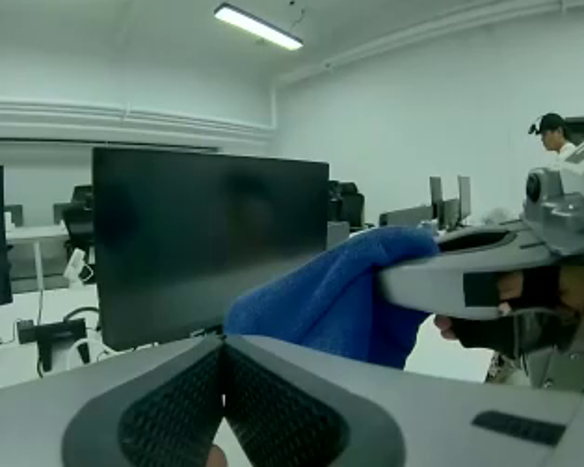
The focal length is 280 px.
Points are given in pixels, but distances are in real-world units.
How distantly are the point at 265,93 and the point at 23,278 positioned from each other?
4226 mm

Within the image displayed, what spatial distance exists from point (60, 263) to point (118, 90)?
214.6cm

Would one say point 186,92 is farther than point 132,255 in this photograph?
Yes

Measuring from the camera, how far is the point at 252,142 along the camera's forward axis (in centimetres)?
416.8

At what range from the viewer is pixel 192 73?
10.554 feet

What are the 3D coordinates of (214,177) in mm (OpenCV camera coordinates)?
(-147, -108, 519)

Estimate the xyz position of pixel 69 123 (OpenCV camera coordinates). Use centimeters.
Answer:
(-231.4, -115.2, 221.8)

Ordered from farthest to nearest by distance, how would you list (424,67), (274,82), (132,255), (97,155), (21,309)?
(274,82)
(424,67)
(21,309)
(132,255)
(97,155)

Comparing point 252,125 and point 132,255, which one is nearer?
point 132,255

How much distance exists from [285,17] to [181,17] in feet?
4.49

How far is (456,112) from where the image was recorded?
2911 millimetres

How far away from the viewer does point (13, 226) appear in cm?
195.2

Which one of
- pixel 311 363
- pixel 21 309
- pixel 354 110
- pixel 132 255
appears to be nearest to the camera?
pixel 311 363

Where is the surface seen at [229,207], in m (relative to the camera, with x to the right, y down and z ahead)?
(-0.125, -0.052, 0.556)

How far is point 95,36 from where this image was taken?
221.6 cm

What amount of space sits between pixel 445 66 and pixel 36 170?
4923mm

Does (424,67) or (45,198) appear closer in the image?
(45,198)

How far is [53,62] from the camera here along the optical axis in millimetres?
1949

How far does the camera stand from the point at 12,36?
5.058 ft

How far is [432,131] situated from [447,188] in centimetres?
67.2

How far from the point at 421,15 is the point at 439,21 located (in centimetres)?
44.3

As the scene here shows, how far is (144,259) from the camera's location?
436 mm

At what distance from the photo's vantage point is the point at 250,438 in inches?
3.72
